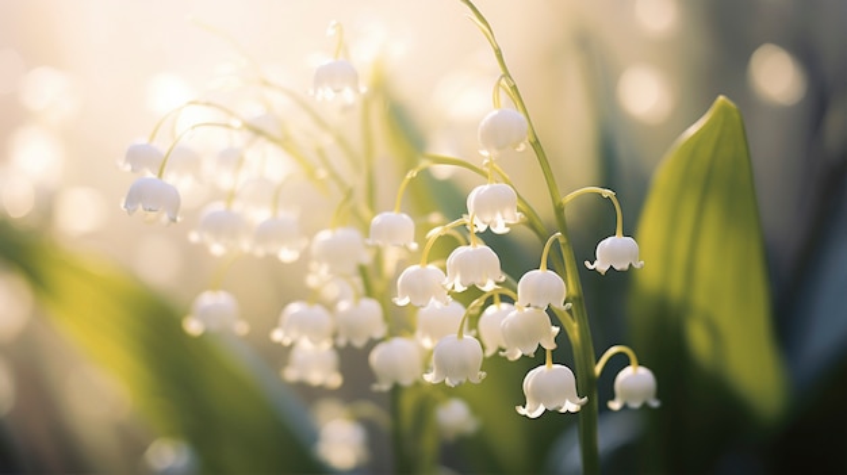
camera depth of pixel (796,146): 308 millimetres
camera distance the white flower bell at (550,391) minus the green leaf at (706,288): -59 millimetres
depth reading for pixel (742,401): 239 millimetres
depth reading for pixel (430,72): 316 millimetres
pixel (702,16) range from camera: 317 millimetres
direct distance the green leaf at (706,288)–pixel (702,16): 113 millimetres
